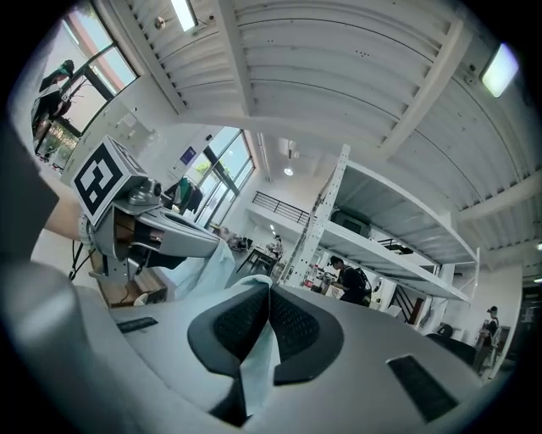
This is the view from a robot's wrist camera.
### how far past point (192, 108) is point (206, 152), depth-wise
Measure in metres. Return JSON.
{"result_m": 1.61}

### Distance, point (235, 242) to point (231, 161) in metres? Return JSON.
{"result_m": 3.71}

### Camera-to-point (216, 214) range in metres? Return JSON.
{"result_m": 5.48}

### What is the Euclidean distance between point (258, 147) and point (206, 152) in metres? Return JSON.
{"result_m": 2.51}

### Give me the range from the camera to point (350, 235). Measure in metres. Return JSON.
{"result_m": 0.55}

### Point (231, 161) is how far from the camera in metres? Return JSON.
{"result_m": 4.96}

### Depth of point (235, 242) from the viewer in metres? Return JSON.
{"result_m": 6.10}

